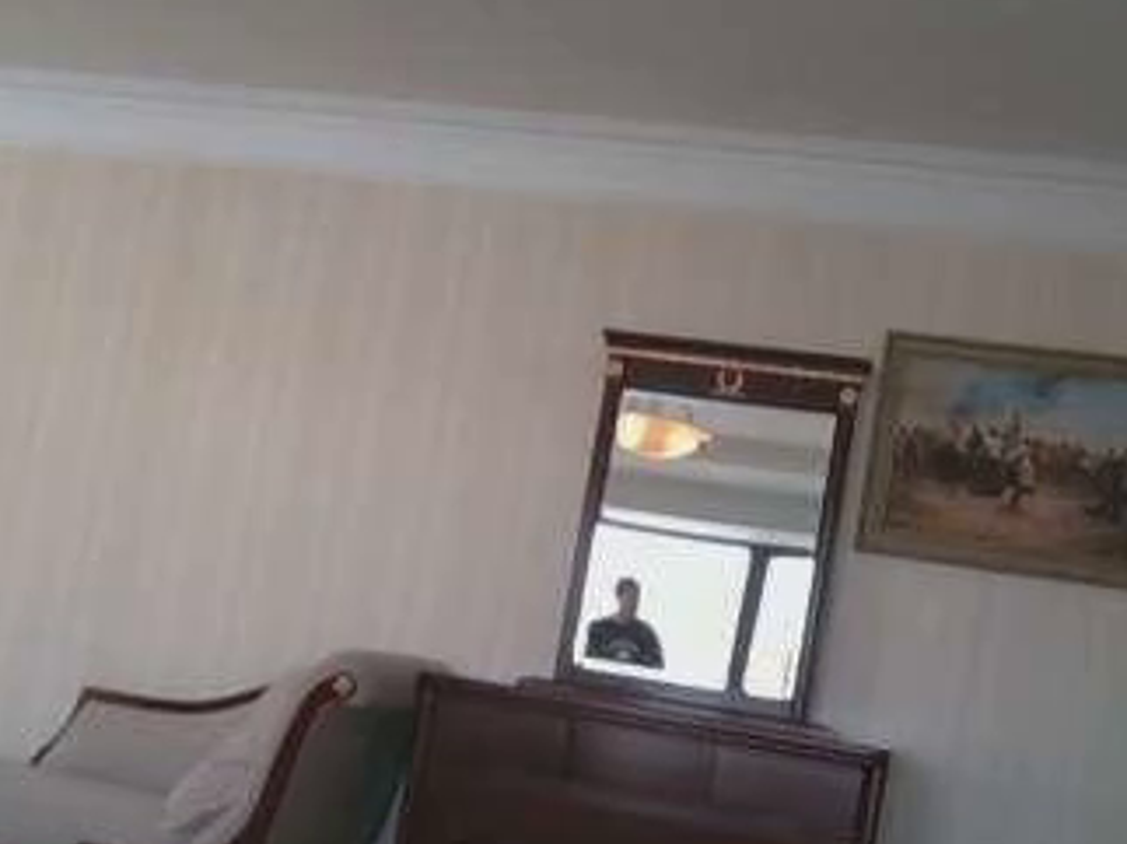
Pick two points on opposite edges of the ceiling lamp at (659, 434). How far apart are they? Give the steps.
Actual span ≈ 25.9 cm
Endpoints: (617, 434), (712, 434)
Span in the image = 712 − 617 = 95 px
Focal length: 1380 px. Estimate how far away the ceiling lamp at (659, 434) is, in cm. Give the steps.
Depth = focal length × actual span ÷ span in the image = 1380 × 25.9 ÷ 95 = 376.2 cm
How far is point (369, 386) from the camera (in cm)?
396.6
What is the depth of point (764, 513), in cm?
369.3
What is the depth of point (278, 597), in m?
3.97
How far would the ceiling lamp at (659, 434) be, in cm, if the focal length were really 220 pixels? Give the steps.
Depth = focal length × actual span ÷ span in the image = 220 × 25.9 ÷ 95 = 60.0 cm
